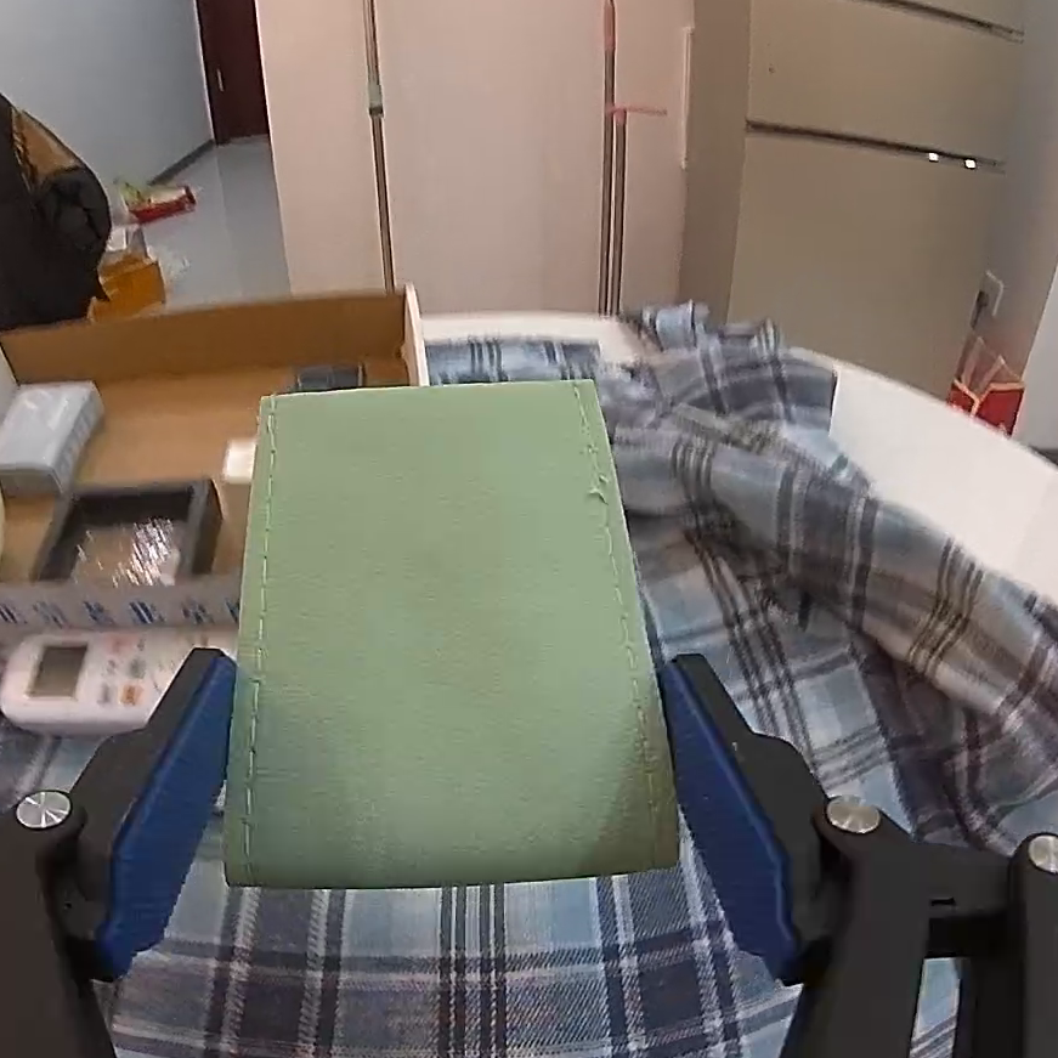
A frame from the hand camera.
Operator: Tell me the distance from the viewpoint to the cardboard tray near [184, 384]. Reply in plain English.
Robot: The depth of the cardboard tray near [184, 384] is 37.7 cm.
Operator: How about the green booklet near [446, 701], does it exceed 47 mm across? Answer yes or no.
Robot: yes
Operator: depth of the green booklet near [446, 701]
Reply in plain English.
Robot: From the viewpoint of this photo, the green booklet near [446, 701] is 11.4 cm away.
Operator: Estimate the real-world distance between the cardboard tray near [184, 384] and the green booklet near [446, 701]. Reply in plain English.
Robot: A straight line from the cardboard tray near [184, 384] to the green booklet near [446, 701] would be 30.7 cm long.
